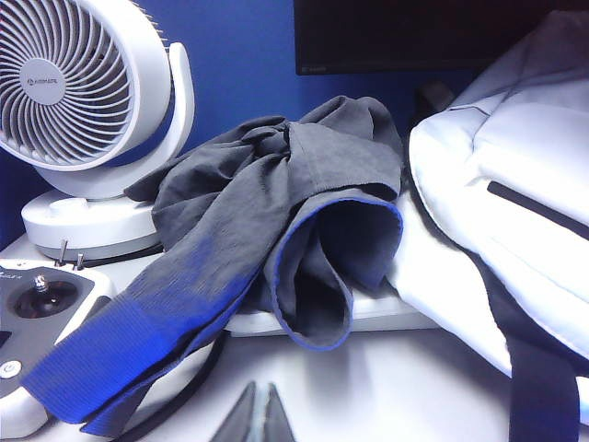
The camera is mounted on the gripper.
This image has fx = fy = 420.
The white controller seen at (28, 312): nearer than 60 cm to the end effector's fingertips? yes
